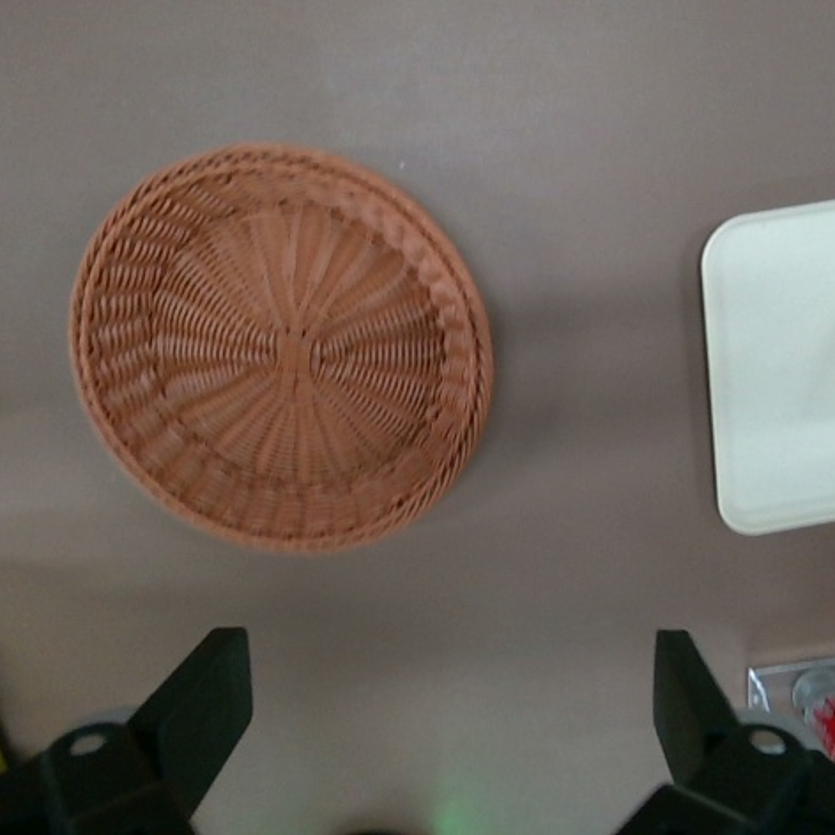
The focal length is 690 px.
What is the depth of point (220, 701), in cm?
13.4
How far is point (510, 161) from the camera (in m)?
0.496
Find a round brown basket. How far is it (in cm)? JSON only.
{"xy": [282, 349], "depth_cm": 51.4}
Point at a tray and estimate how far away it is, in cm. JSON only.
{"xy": [812, 444], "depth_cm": 57.7}
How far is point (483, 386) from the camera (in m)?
0.487
